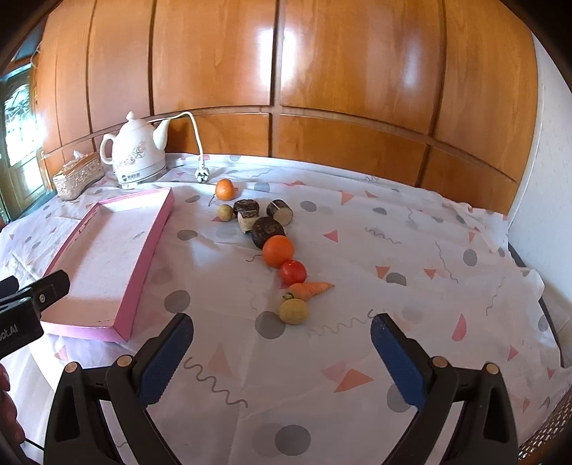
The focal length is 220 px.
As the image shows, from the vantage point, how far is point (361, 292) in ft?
0.812

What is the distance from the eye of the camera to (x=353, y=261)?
289mm

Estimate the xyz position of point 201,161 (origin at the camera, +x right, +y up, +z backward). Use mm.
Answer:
(-176, 194, -436)

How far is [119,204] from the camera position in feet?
1.143

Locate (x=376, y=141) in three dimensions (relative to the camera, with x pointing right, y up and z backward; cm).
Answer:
(22.3, 25.3, -43.7)

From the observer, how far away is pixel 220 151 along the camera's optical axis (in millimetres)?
533

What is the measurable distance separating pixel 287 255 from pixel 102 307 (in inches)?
9.34

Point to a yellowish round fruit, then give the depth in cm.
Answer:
(294, 311), 20.3 cm

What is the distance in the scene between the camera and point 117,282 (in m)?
0.220

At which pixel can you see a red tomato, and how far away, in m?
[293, 272], 0.242 m

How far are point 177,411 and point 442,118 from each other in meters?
0.679

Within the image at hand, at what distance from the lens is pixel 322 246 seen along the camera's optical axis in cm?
31.0

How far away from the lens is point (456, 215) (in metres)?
0.420

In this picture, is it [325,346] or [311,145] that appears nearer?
[325,346]

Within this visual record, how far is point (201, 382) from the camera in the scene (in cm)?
15.2

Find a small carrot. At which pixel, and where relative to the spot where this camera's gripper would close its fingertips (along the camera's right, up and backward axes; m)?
[309, 290], offset (0.029, -0.007, -0.101)

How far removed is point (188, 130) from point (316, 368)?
61.9 cm

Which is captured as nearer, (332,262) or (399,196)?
(332,262)

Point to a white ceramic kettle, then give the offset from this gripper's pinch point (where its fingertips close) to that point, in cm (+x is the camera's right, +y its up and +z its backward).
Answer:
(138, 154), offset (-34.6, 26.6, -28.1)

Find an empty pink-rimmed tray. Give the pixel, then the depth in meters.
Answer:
[157, 229], 0.282 meters

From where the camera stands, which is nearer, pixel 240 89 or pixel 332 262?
pixel 332 262

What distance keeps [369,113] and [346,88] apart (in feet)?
0.254
